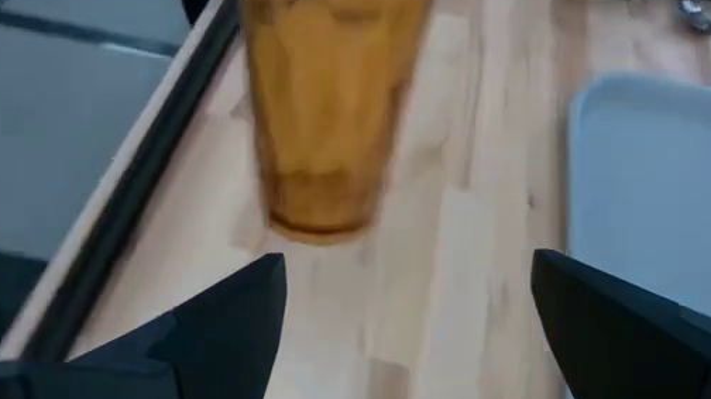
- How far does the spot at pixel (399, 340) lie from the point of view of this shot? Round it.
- 32 cm
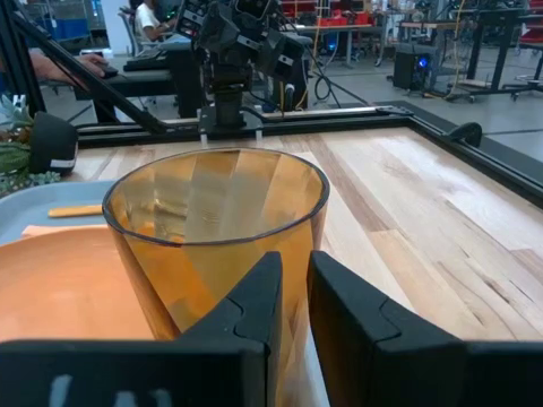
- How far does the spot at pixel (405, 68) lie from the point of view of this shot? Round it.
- 455 cm
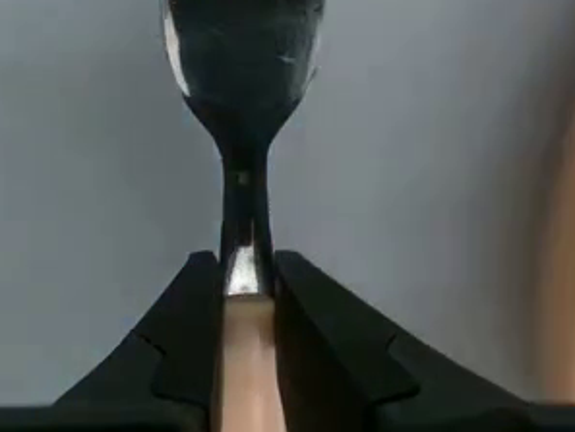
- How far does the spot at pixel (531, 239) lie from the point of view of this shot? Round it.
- 16 cm
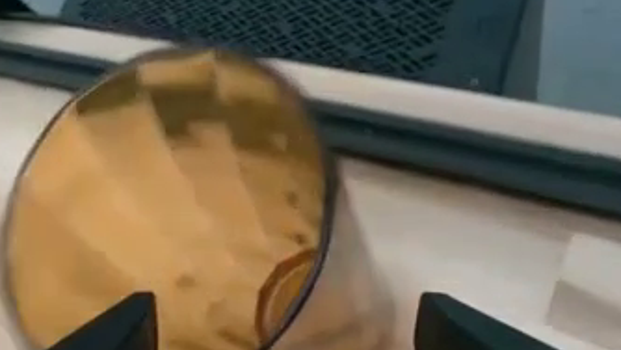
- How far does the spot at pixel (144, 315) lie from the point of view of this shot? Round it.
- 9 cm
